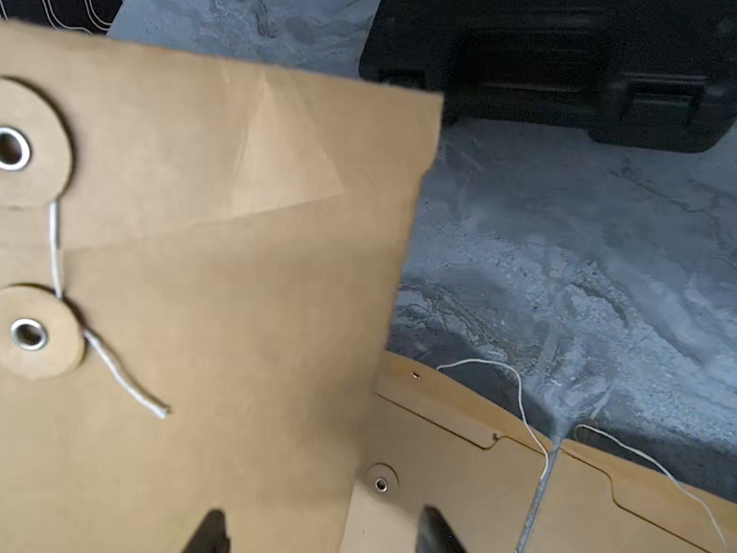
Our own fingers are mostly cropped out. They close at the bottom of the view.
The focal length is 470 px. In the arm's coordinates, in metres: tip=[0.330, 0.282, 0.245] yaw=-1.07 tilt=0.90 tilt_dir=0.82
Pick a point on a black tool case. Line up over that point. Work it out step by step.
Black tool case: at (575, 0)
Going straight down, the gripper lands at: (458, 490)
Error right in the image ≈ 0.105 m
Error up in the image ≈ 0.269 m
Image right, in the arm's axes = (cos(yaw), sin(yaw)) = (cos(-1.07), sin(-1.07)) = (0.480, -0.877)
Image up, in the arm's axes = (-sin(yaw), cos(yaw)) = (0.877, 0.480)
Move = error right * image right + error up * image up = 0.105 * (0.480, -0.877) + 0.269 * (0.877, 0.480) = (0.286, 0.037) m
New position = tip + move = (0.330, 0.282) + (0.286, 0.037) = (0.616, 0.319) m
Distance to move = sqrt(0.286^2 + 0.037^2) = 0.288 m
Lined up before moving (within 0.02 m)? 0.288 >= 0.02, so no
